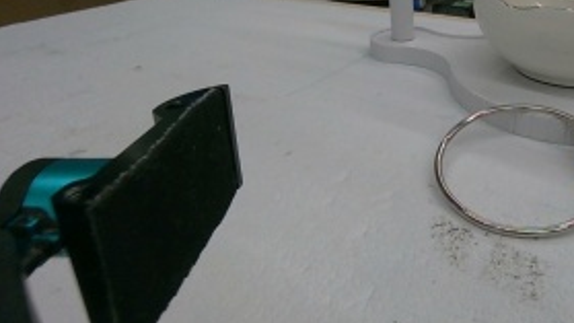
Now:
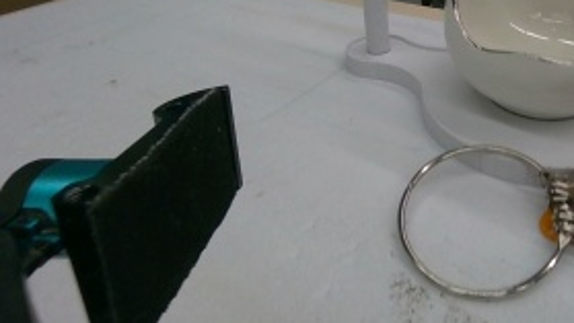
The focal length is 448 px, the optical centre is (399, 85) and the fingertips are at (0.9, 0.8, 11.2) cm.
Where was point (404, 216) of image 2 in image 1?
[441, 167]
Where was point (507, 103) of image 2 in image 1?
[540, 72]
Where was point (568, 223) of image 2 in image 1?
out of view
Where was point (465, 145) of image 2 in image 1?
[502, 105]
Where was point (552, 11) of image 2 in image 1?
out of view
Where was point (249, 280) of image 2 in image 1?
[282, 222]
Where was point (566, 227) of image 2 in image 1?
out of view
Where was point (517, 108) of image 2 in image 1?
[550, 76]
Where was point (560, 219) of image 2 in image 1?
out of view
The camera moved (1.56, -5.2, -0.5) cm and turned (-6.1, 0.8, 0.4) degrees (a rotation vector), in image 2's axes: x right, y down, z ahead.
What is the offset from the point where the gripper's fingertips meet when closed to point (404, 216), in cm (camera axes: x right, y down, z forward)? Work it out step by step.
Same point in image 1: (441, 167)
Lens distortion: small
With the camera's turn undone = (441, 167) rotated by (6.1, -0.8, -0.4) degrees = (435, 118)
Disparity in y = 118 − 216 = -98 px
Pixels from centre = 118 − 85 = 33 px
Depth = (focal length × move down − pixels from centre × move ahead) / disparity = (448 × (-5.2) − 33 × (-0.5)) / (-98) = (-2329.6 − (-16.5)) / (-98) = -2313.1 / (-98) = 23.6 cm
Right of the camera = (x − centre x) × depth / focal length = (404 − 399) × 23.6 / 448 = 0.3 cm
Down from the camera = (y − centre y) × depth / focal length = (216 − 85) × 23.6 / 448 = 6.9 cm
From the fingertips = (right, down, depth) − fingertips = (0.3, 6.9, 23.6) − (0.9, 0.8, 11.2) = (-0.6, 6.1, 12.4) cm
Would closing now pinch that exact spot? no
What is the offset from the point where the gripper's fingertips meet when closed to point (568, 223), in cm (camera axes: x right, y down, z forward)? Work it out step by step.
Same point in image 1: out of view, so can't triangulate
Estimated depth ≈ 21.7 cm
Right of the camera = (x − centre x) × depth / focal length = (568 − 399) × 21.7 / 448 = 8.2 cm
Down from the camera = (y − centre y) × depth / focal length = (223 − 85) × 21.7 / 448 = 6.7 cm
From the fingertips = (right, down, depth) − fingertips = (8.2, 6.7, 21.7) − (0.9, 0.8, 11.2) = (7.3, 5.9, 10.5) cm
Would closing now pinch that exact spot? no
